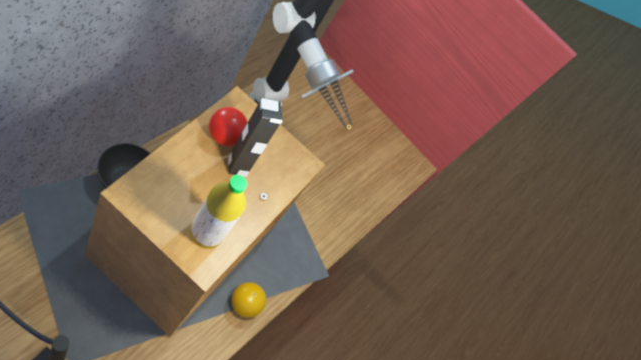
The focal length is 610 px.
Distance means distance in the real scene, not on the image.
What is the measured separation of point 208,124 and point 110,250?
34.2cm

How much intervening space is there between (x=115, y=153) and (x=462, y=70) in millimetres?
978

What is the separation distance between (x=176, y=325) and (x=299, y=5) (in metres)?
0.776

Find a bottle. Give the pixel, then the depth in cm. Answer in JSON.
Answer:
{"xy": [219, 213], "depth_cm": 105.3}

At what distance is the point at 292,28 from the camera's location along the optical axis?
4.701 ft

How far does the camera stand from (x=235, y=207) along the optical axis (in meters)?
1.051

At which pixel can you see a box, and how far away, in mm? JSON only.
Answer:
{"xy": [255, 136], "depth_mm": 1157}

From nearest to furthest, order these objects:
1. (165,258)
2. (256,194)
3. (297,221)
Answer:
(165,258) < (256,194) < (297,221)

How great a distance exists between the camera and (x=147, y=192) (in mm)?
1176

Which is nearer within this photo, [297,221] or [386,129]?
[297,221]

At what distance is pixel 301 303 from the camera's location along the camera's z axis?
2.363m

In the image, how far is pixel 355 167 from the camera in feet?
6.077

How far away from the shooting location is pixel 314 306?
2380 mm

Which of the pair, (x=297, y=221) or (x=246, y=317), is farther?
(x=297, y=221)

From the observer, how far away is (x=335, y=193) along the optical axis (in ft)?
5.819

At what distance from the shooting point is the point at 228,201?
3.413 feet

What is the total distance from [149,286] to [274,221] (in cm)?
43.9

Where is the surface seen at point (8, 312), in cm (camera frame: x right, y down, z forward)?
(-59.5, 25.4, 112.7)

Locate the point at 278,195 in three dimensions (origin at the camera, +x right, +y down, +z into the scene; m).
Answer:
(-0.090, 0.033, 1.300)
